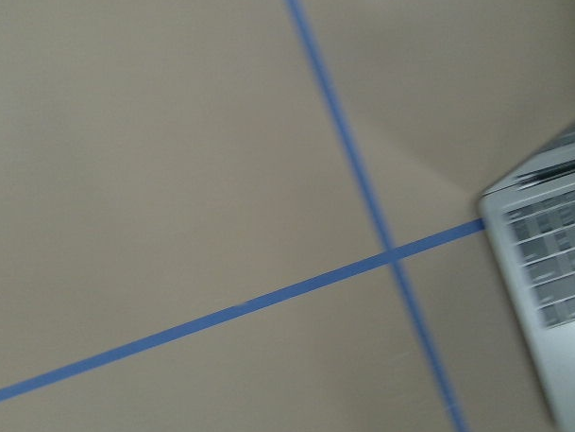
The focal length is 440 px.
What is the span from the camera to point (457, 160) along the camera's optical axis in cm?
36.8

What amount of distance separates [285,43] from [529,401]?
36.1 centimetres

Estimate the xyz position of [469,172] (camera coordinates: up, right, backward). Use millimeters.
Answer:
(36, 152, -368)

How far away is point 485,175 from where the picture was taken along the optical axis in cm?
36.8

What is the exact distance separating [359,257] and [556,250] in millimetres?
160

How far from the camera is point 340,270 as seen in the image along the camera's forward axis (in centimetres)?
36.9

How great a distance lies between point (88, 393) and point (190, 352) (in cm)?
9.7

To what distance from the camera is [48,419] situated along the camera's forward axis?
37.7cm

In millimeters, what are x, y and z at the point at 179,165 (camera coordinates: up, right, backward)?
(43, -92, -375)

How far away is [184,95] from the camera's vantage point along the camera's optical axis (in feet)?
1.23

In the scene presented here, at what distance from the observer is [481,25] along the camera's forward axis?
1.207ft

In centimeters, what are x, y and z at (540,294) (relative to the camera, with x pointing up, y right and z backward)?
(-6.4, 20.6, -35.9)

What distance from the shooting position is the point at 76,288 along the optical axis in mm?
378

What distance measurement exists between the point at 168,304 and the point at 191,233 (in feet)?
0.21

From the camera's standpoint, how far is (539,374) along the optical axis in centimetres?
36.3

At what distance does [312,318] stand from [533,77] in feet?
0.90

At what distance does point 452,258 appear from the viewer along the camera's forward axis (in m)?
0.36

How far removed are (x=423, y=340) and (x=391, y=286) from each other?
52mm
